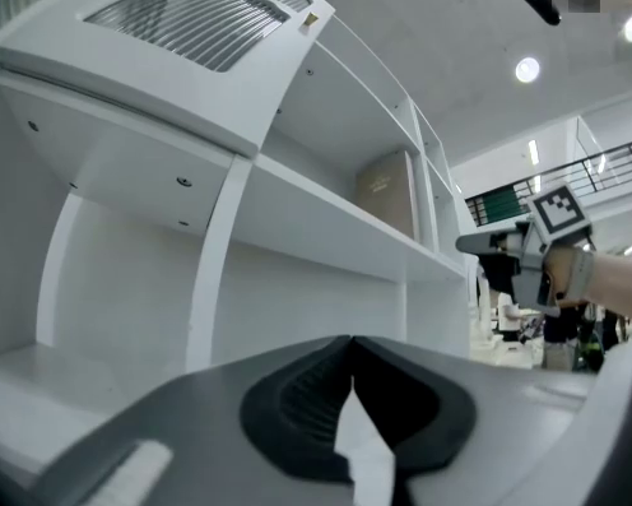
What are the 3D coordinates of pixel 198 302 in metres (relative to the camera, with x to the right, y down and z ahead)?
(-0.078, 0.033, 0.119)

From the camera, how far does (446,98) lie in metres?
2.675

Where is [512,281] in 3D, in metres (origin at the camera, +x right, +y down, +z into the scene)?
(0.259, 0.043, 0.177)

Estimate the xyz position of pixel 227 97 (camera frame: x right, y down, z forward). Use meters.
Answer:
(-0.080, -0.130, 0.131)

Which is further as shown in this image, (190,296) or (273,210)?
(190,296)

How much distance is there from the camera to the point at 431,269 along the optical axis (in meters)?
0.468

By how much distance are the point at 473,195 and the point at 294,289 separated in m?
5.331

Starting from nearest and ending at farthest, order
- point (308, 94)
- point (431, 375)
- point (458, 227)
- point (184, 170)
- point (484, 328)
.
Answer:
point (431, 375) → point (184, 170) → point (308, 94) → point (458, 227) → point (484, 328)

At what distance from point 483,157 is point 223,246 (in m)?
6.164

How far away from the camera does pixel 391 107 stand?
59.5cm

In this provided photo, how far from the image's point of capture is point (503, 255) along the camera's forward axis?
0.190 meters

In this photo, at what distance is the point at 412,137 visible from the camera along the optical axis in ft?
1.598

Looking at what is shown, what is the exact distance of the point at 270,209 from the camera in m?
0.239

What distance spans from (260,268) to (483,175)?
18.800ft

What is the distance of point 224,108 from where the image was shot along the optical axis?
130 mm

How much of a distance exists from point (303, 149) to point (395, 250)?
1.267 ft

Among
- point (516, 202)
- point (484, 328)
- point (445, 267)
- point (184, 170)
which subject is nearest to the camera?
point (184, 170)

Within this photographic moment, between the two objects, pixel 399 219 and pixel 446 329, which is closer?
pixel 399 219

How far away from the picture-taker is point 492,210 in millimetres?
3244

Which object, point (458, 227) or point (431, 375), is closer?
point (431, 375)

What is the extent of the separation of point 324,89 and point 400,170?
276 mm

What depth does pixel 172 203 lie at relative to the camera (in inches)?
8.21

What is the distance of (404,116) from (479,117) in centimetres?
469.9
